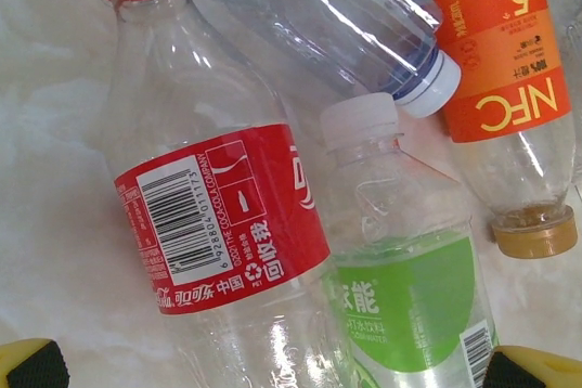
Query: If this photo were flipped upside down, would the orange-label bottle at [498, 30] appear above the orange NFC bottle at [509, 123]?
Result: no
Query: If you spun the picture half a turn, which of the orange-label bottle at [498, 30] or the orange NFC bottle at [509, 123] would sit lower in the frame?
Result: the orange-label bottle
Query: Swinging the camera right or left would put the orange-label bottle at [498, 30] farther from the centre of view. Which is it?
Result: left
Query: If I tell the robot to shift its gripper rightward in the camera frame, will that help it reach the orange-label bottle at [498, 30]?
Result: yes
